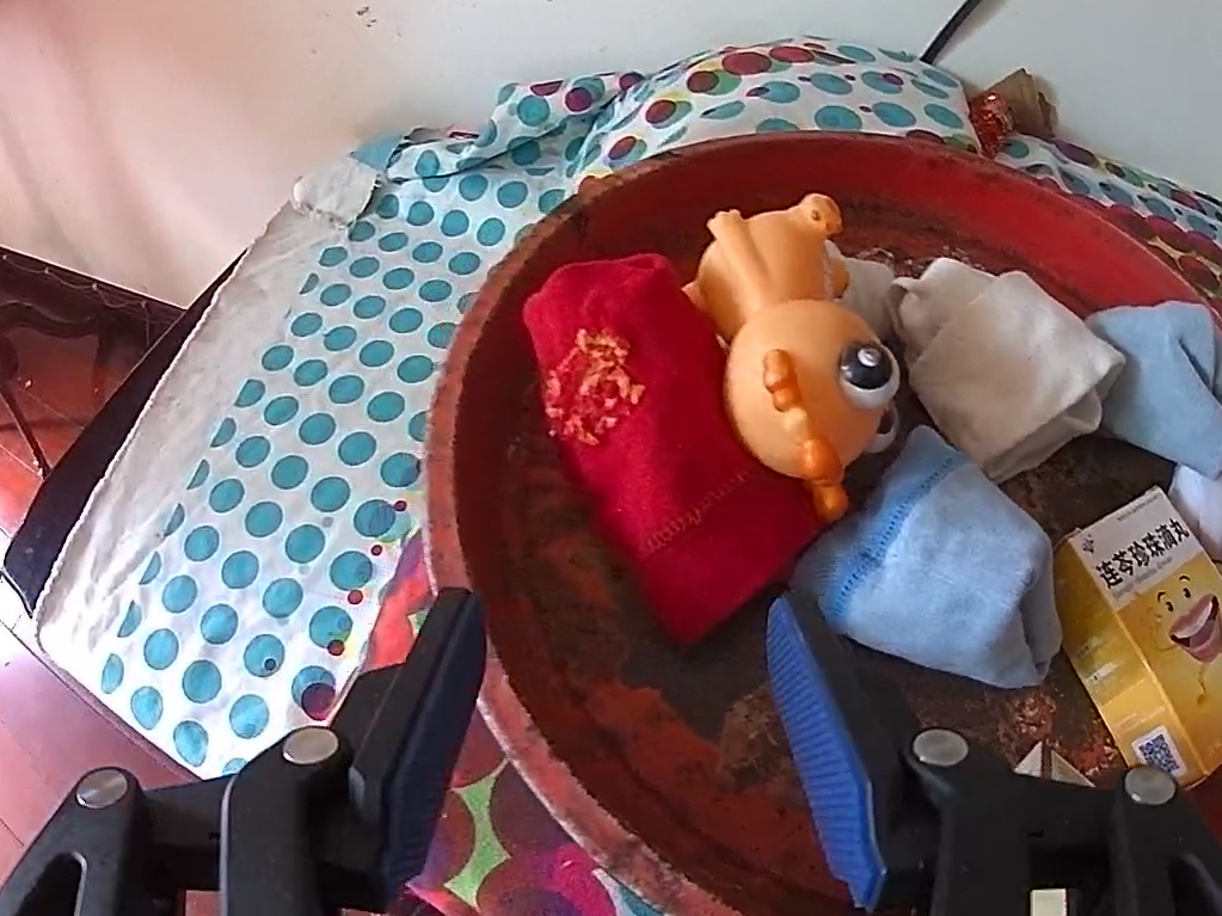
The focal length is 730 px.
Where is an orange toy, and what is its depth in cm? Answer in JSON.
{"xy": [811, 383], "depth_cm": 16.8}
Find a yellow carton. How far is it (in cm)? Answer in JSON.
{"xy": [1162, 647], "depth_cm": 15.5}
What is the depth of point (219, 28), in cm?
57.6
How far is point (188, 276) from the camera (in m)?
0.929
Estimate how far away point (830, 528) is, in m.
0.197
